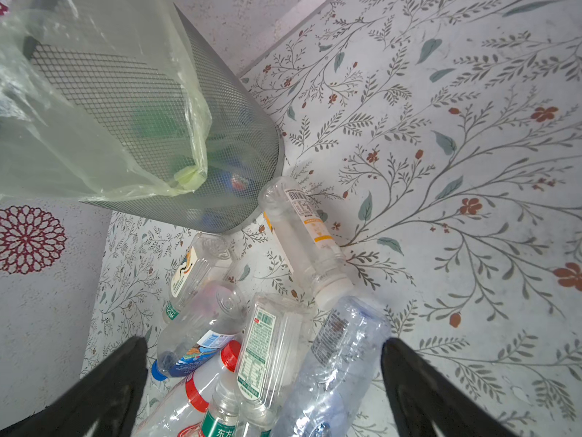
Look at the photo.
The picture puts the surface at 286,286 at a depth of 32 cm.
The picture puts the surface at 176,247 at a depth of 47 cm.
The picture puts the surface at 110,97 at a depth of 16 cm.
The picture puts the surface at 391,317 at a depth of 25 cm.
